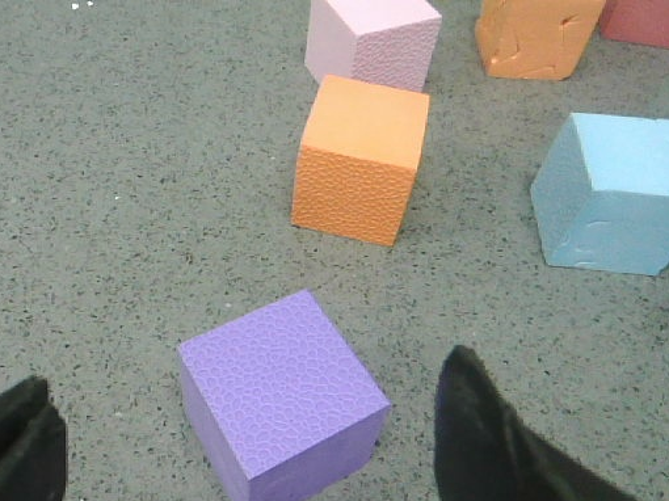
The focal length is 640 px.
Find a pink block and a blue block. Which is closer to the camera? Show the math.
Pink block: at (379, 42), depth: about 39.0 cm
Blue block: at (608, 190), depth: about 31.1 cm
Compare the depths: 31.1 < 39.0
Closer to the camera: blue block
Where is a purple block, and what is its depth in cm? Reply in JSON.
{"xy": [286, 409], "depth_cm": 23.3}
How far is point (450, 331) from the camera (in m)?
0.328
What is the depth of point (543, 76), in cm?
45.7
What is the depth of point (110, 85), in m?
0.438
